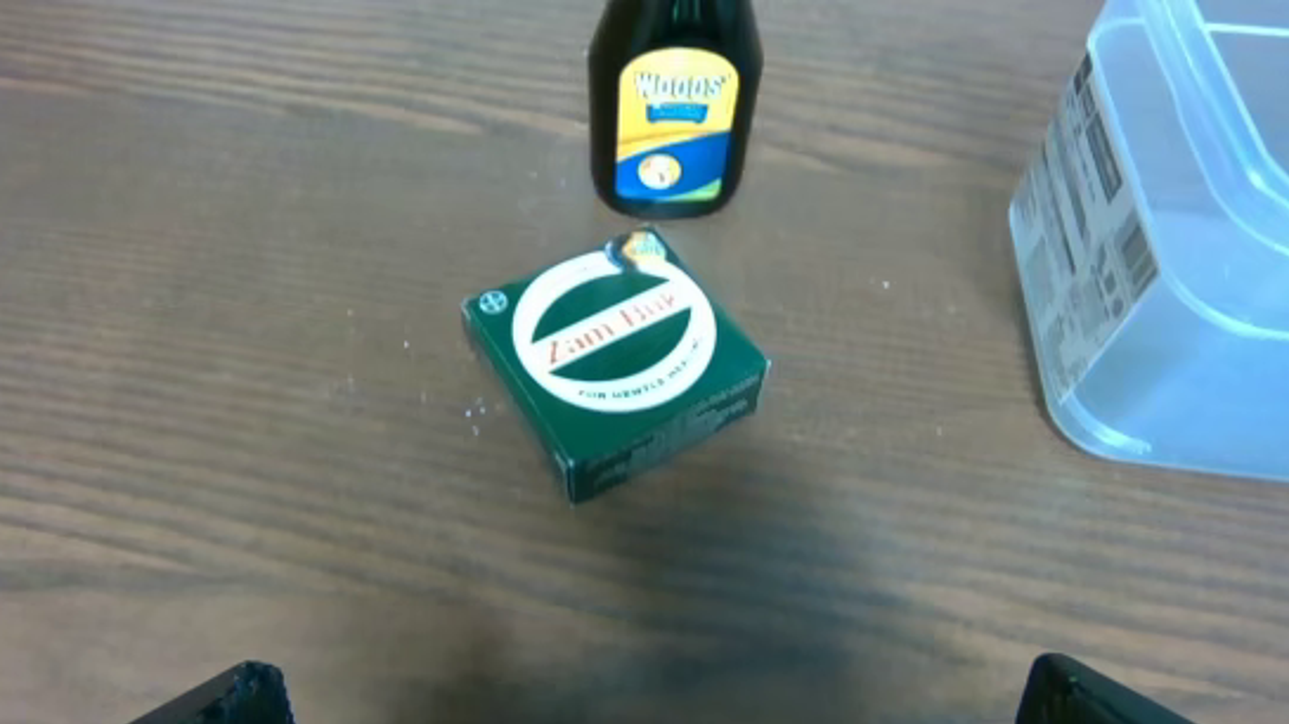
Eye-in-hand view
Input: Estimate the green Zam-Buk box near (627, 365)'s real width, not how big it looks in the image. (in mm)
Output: Something like 63 millimetres.
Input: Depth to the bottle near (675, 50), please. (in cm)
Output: Roughly 21.9 centimetres.
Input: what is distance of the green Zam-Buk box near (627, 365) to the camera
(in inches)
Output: Around 8.2 inches.
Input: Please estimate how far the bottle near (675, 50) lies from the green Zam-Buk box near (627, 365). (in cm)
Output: About 9.2 centimetres.
